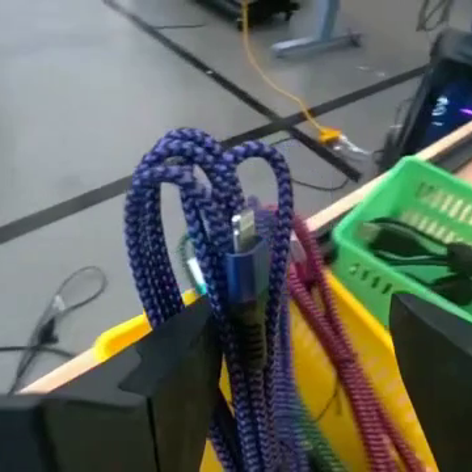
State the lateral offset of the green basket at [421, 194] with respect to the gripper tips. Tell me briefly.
9.7cm to the right to line up with the green basket at [421, 194].
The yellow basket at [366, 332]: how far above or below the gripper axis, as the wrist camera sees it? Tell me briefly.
Go 5.1cm down.
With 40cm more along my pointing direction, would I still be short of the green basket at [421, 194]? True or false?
false
